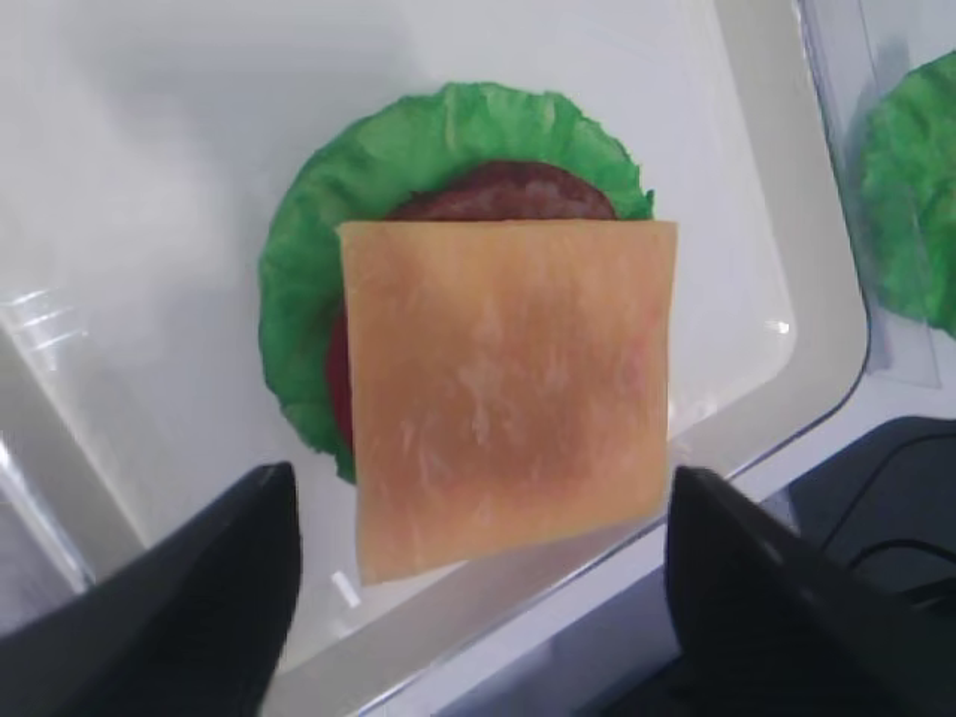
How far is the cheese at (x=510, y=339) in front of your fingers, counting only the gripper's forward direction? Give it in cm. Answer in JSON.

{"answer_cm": 6.1}

